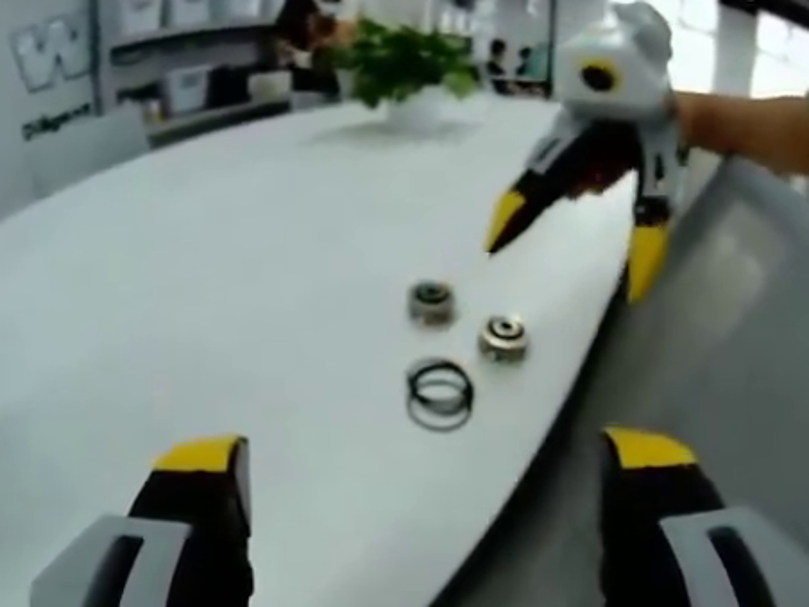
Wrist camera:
Before I do anything, I need to know how wide the small metal wheel seen at column 503, row 341 is.

roughly 3.8 cm

When you look at this picture and think about how far things are from the camera, which would you say is nearer, the small metal wheel seen at column 503, row 341 or the green plant?

The small metal wheel, it seems.

Determine the distance from the small metal wheel seen at column 503, row 341 to the green plant seen at column 392, row 63.

Best guess: 76.0 cm.

